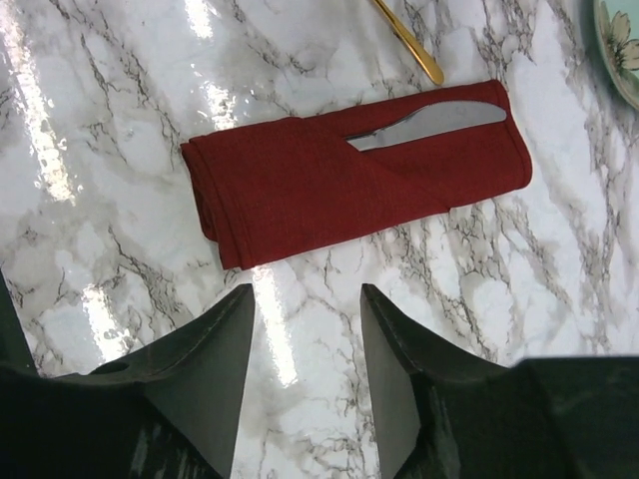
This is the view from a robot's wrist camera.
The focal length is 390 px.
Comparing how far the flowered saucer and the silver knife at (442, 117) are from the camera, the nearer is the silver knife.
